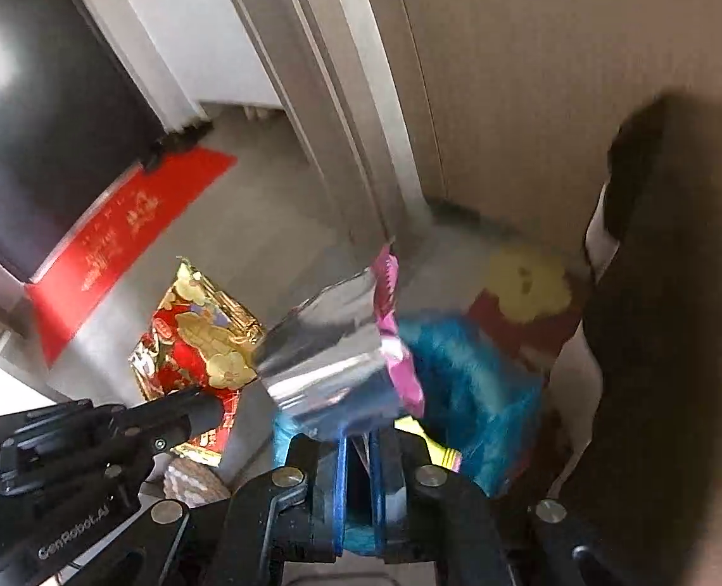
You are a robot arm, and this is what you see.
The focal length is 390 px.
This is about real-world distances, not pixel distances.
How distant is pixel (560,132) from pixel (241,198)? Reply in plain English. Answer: Pixel (241,198) and pixel (560,132) are 92.9 cm apart.
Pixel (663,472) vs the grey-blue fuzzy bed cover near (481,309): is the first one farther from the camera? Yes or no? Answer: No grey-blue fuzzy bed cover in view, so I can't say.
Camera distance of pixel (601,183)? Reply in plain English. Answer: The distance from the camera to pixel (601,183) is 46.0 cm.
